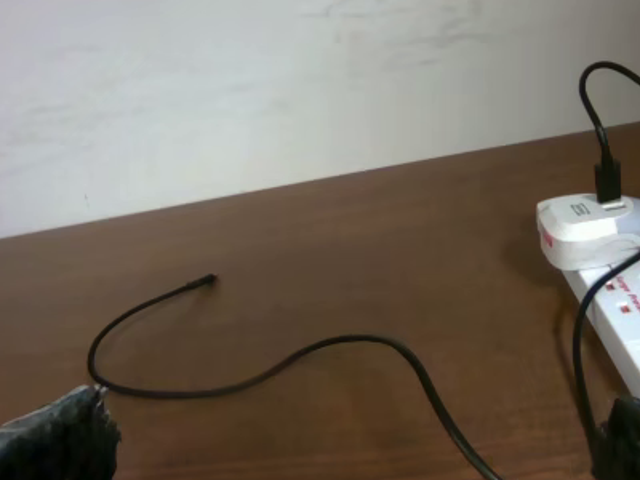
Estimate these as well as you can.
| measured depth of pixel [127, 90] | 591 millimeters |
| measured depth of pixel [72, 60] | 578 millimeters |
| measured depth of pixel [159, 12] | 546 millimeters |
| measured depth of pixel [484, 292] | 382 millimeters |
